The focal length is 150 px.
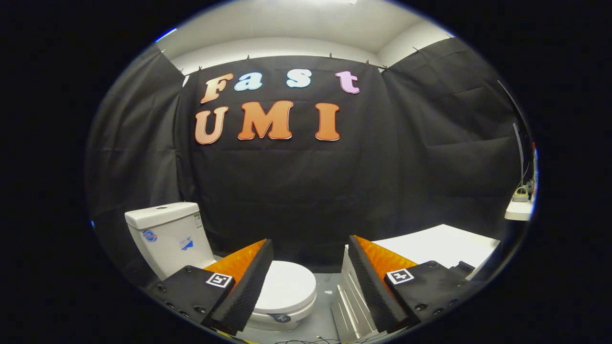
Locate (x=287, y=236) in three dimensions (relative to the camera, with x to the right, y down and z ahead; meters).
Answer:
(-0.195, 0.605, 1.210)

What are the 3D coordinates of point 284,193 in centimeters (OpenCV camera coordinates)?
(-19.9, 16.6, 118.0)

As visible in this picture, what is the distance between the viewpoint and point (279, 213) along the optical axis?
3.917ft

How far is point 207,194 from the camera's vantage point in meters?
1.18

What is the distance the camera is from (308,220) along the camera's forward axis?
47.17 inches

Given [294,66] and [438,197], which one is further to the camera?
[294,66]

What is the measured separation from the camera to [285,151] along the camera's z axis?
1162mm

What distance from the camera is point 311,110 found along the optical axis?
1155mm

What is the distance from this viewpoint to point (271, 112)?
1136 mm

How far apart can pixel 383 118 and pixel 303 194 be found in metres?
1.02

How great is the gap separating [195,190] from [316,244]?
1283mm

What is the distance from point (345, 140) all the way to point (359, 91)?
602mm

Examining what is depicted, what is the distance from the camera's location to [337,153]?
3.851 ft

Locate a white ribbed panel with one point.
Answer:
(351,305)

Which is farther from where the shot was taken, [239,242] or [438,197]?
[239,242]

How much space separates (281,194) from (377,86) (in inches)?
58.14

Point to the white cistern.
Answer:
[167,234]

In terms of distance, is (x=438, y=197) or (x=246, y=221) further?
(x=246, y=221)

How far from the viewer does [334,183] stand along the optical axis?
3.875 ft

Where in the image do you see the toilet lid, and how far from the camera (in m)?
[287,287], 0.435 m

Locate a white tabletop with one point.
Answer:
(440, 243)
